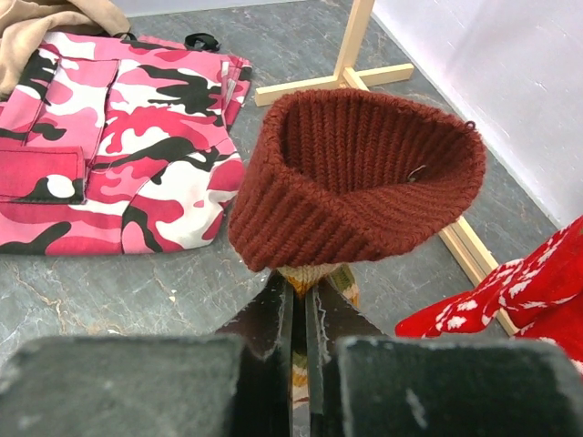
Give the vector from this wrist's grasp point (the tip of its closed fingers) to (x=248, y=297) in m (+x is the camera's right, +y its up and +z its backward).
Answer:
(-0.048, -0.063, -0.256)

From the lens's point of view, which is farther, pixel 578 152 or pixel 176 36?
pixel 176 36

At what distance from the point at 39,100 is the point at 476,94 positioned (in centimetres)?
60.0

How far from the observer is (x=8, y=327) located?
35.9cm

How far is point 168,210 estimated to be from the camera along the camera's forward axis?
0.402 meters

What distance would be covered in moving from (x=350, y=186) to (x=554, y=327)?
147mm

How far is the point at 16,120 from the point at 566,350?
51.6cm

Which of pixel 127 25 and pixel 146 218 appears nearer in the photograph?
pixel 146 218

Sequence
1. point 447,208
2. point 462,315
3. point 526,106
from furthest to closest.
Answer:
point 526,106, point 462,315, point 447,208

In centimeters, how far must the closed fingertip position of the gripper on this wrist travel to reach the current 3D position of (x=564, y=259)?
11.6

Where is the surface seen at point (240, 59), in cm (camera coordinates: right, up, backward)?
(-7.5, 23.3, -57.8)

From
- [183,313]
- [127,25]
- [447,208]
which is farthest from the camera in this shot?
[127,25]

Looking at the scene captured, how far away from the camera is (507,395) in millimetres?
30

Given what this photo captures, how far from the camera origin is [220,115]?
0.514 m

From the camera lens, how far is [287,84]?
1.860 ft

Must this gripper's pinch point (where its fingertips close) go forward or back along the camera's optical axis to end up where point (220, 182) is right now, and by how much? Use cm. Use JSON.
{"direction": "forward", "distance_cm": 26.2}

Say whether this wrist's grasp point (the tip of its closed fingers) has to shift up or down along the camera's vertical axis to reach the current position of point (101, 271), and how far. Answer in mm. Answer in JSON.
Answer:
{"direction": "down", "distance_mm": 36}

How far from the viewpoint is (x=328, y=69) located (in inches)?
24.73

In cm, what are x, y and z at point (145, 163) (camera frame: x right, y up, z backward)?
(-15.6, 5.9, -42.7)

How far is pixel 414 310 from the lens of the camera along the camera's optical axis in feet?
1.389

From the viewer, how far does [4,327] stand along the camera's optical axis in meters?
0.358

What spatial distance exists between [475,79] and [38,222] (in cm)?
61.9

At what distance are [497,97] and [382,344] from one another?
2.144 feet

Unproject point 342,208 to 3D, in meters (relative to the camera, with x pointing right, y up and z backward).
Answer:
(0.011, 0.002, -0.081)

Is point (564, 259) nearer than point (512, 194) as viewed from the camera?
Yes

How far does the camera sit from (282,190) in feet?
0.270
